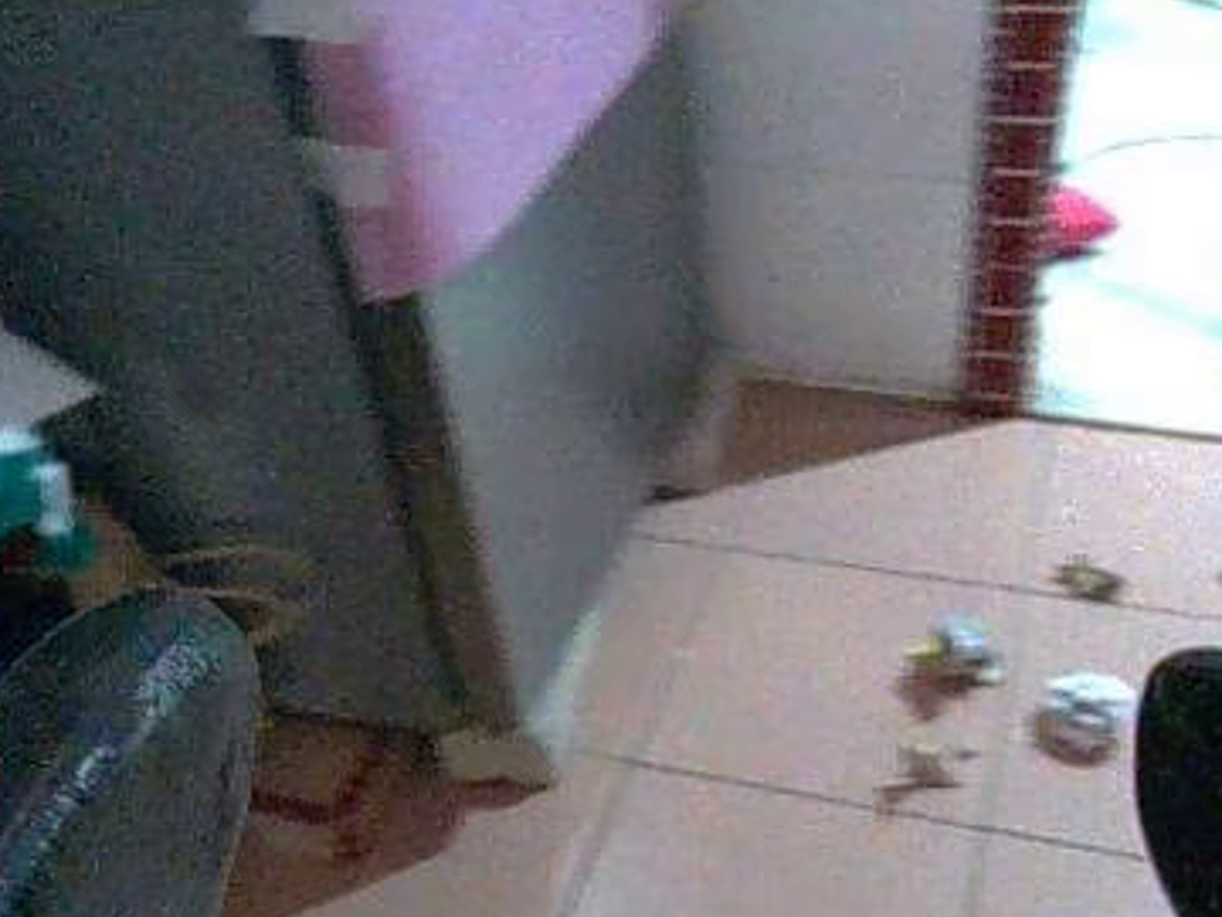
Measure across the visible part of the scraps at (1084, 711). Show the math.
Physical span ≈ 7.4 cm
Edge pixels: (1068, 762), (1097, 675)
Apparent span = √((1097 - 1068)² + (762 - 675)²) = 92 px
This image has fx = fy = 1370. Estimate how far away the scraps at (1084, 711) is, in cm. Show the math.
Depth = focal length × physical span / apparent span = 1370 × 7.4 / 92 = 110.2 cm
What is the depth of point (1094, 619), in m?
1.152
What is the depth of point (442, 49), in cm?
75.9
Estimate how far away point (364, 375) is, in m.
0.844
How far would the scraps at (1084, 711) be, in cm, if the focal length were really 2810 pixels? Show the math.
Depth = focal length × physical span / apparent span = 2810 × 7.4 / 92 = 226.0 cm
